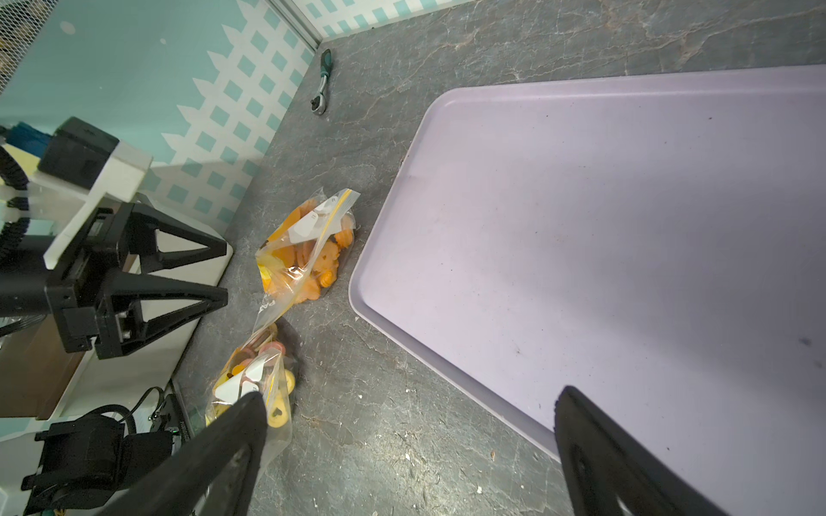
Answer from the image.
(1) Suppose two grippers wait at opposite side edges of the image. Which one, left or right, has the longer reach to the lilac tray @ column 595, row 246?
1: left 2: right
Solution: 1: left
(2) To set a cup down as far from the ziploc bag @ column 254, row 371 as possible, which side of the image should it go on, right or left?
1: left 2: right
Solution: 2: right
